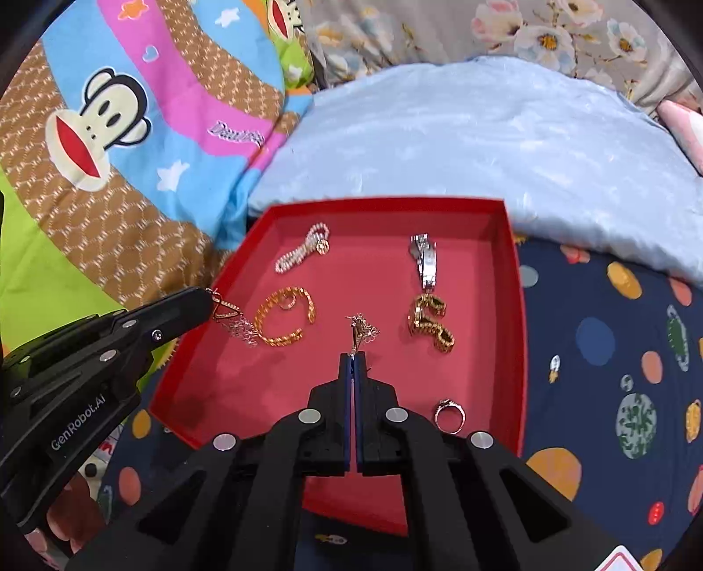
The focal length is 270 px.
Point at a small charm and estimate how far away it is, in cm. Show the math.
Location: (316, 240)
Opposite edges: (286, 272), (329, 230)
Apparent span = sqrt((329 - 286)^2 + (272 - 230)^2) = 60 px
Physical span ≈ 6.4 cm
Distance from the camera = focal length * physical span / apparent span = 270 * 6.4 / 60 = 28.8 cm
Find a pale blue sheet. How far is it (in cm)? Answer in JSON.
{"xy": [430, 141], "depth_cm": 31.2}
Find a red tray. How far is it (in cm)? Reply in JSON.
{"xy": [218, 385], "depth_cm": 21.4}
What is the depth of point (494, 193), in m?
0.224
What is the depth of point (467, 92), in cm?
46.3
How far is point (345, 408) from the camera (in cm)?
8.6
